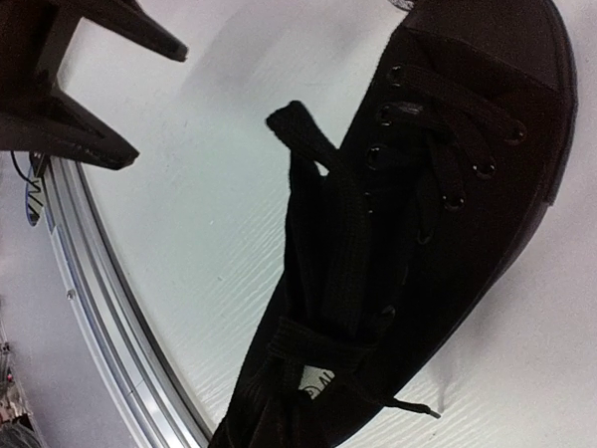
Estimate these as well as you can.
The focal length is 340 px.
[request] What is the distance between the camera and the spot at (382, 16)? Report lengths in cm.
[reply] 16
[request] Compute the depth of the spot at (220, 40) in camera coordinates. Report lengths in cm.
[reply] 22
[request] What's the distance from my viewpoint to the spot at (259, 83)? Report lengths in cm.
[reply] 20
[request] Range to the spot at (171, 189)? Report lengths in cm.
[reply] 24
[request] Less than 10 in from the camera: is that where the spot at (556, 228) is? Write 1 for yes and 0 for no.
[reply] 1
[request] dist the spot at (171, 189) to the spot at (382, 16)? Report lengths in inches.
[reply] 7
